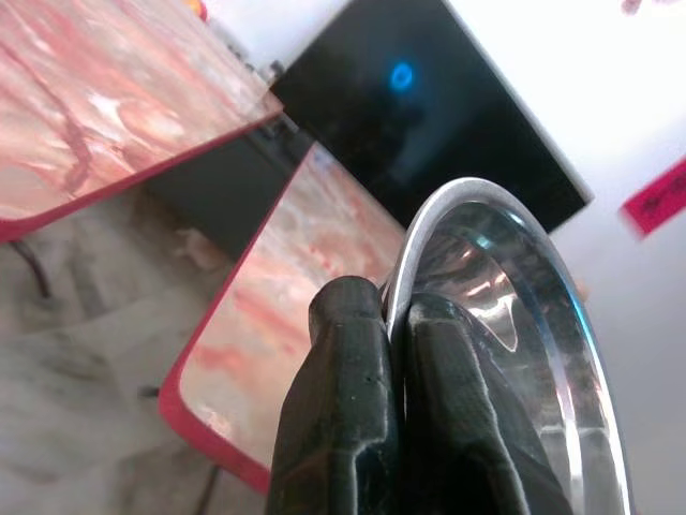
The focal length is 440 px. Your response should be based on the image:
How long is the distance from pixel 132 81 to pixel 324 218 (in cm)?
29.9

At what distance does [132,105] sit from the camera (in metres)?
0.406

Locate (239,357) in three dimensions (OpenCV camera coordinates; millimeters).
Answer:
(-70, 65, 281)

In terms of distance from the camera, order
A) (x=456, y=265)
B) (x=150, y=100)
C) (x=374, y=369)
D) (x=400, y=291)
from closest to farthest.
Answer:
(x=374, y=369)
(x=400, y=291)
(x=456, y=265)
(x=150, y=100)

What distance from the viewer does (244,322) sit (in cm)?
31.1

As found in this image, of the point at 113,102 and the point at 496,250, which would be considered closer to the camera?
the point at 496,250

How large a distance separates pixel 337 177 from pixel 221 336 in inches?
24.79

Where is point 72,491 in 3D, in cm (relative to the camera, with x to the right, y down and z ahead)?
(-52.6, 44.9, 82.1)

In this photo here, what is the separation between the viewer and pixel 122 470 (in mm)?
902

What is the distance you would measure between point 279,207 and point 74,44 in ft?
0.833

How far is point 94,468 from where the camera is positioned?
34.12 inches

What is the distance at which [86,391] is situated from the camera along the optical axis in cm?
95.4

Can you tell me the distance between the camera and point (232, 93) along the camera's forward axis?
0.724 meters

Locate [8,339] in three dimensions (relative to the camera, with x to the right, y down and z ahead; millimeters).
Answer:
(-706, 171, 891)

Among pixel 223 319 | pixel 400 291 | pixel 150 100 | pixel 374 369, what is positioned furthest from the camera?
pixel 150 100

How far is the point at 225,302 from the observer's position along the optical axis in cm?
31.0

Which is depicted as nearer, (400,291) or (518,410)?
(518,410)

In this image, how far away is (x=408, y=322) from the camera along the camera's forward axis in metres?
0.085

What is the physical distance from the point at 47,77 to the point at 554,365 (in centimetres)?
39.5

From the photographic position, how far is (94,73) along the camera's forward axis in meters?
0.391

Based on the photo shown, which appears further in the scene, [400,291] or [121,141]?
[121,141]

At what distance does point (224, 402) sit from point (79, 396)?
0.885 m

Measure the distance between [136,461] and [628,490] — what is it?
1.022 metres
